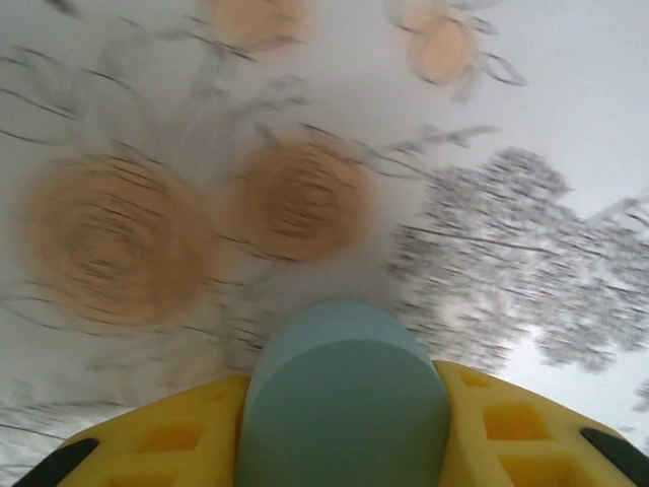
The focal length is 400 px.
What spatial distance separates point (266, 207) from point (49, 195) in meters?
0.045

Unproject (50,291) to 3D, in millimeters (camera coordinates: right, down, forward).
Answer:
(-62, 11, 87)

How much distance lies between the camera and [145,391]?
0.317ft

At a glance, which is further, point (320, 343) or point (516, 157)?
point (516, 157)

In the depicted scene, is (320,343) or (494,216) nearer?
(320,343)

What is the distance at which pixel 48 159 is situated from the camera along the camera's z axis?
3.11 inches

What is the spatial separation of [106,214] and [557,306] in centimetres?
11.0

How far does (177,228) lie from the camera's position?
86 millimetres

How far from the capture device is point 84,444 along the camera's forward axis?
0.061 meters

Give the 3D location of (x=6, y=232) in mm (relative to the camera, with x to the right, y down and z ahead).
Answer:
(-68, -2, 82)

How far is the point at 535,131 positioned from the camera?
8.8 cm

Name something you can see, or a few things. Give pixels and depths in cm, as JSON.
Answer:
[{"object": "teal case", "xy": [344, 370], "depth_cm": 6.9}]

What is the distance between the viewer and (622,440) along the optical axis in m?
0.061

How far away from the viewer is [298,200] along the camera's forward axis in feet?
0.285

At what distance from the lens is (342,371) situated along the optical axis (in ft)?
0.225

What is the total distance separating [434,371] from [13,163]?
0.092 meters
